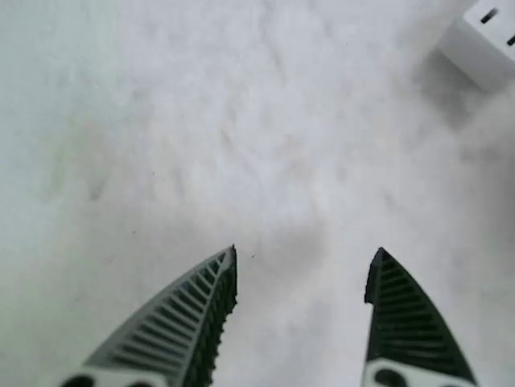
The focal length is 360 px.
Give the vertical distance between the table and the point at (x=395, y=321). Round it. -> About 0.06 m.
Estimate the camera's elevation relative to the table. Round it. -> About 0.16 m.
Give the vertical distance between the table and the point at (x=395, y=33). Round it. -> About 0.00 m.
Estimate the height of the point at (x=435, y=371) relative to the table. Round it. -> About 0.07 m.
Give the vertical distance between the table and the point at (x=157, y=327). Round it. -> About 0.07 m.
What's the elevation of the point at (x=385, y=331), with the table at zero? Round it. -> About 0.06 m.
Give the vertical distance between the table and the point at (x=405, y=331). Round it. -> About 0.06 m.
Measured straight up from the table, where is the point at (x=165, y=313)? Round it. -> About 0.07 m.
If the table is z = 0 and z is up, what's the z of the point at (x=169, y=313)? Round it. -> About 0.07 m.
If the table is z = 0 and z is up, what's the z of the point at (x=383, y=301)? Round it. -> About 0.05 m.
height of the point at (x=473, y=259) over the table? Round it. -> About 0.00 m.
